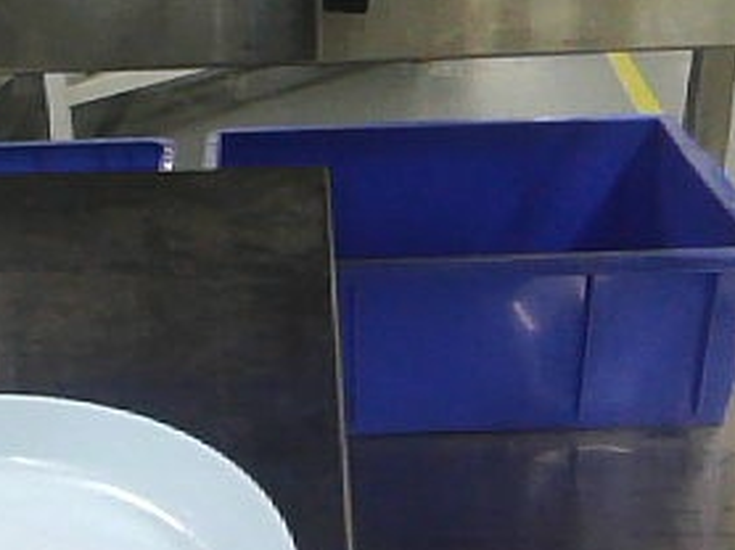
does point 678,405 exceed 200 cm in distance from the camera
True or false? false
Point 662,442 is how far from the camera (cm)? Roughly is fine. Around 116 cm.
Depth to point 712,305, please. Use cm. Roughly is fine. I'd say 113 cm.
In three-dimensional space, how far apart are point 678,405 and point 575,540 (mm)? The distance is about 203 mm.
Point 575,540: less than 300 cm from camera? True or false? true
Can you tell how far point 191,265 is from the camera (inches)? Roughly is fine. 19 in from the camera.
